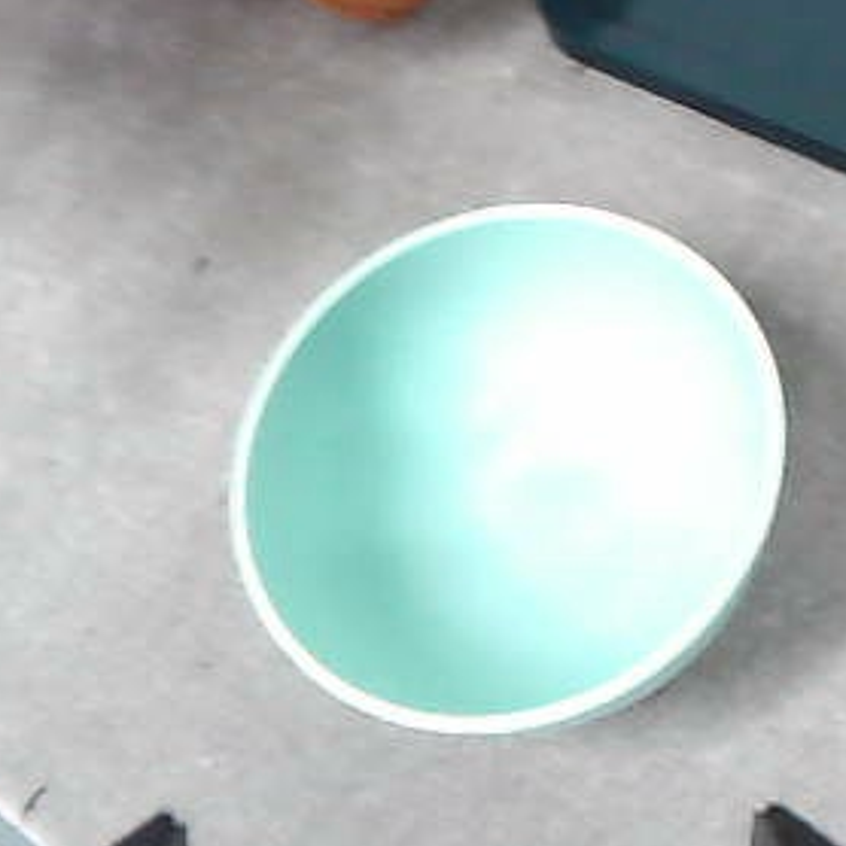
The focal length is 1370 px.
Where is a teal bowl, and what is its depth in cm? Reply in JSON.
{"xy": [503, 497], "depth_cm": 34.6}
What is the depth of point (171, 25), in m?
0.44
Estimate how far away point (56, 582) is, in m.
0.38
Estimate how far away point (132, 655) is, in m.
0.36
